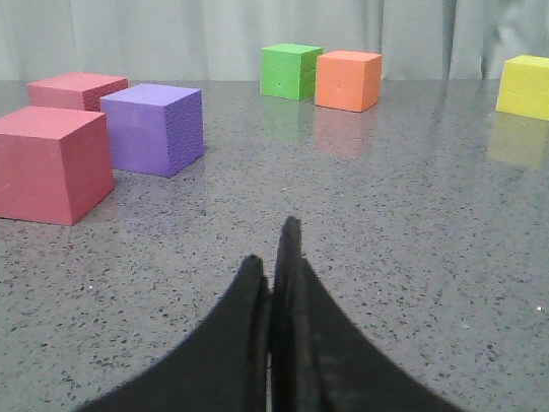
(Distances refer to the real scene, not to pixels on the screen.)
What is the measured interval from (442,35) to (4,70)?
0.64 m

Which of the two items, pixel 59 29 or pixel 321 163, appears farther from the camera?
pixel 59 29

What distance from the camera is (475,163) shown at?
43.7 centimetres

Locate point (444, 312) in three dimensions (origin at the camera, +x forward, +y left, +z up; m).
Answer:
(0.255, -0.086, -0.053)

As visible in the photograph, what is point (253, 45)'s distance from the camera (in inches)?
28.18

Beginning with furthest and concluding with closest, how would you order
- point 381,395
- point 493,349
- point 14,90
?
point 14,90 > point 493,349 > point 381,395

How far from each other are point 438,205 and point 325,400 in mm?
317

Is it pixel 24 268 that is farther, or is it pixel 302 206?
pixel 302 206

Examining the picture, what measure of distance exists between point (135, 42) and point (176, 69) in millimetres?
66

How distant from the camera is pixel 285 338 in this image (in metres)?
0.10

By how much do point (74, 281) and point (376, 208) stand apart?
0.20m

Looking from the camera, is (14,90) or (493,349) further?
(14,90)

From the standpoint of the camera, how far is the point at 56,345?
23.3 centimetres

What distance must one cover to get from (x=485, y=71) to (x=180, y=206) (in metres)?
0.61

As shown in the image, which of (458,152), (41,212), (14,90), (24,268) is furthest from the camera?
(14,90)

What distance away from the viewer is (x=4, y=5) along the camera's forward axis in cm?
66.9

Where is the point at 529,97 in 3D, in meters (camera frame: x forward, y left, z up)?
(0.564, -0.291, 0.124)

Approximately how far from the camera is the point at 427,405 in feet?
0.21

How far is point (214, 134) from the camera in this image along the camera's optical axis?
50.7cm

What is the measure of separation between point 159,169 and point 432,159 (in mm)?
240

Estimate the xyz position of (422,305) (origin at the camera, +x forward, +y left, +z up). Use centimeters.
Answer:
(25.9, -7.6, -5.1)

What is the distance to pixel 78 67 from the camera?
71.5 centimetres

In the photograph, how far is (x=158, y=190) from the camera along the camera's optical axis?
38.3 centimetres
